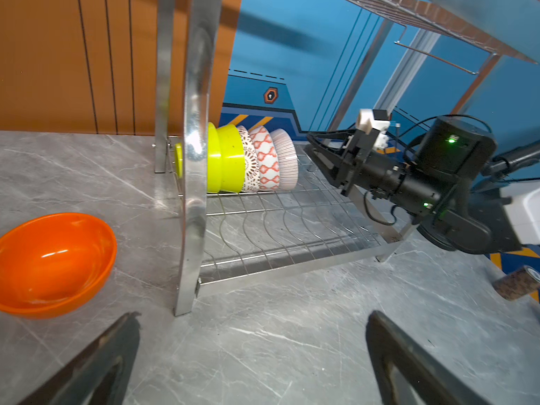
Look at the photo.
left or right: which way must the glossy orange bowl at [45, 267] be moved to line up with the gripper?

right

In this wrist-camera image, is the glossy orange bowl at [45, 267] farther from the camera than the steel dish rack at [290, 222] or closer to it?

closer

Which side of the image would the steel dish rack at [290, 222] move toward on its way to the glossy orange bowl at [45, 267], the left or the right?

left

